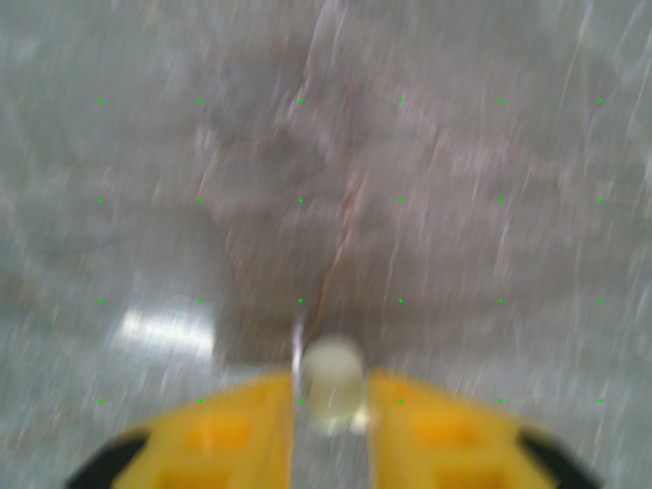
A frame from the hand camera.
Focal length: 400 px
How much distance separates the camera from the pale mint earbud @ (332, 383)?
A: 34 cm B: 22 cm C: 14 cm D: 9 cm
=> D
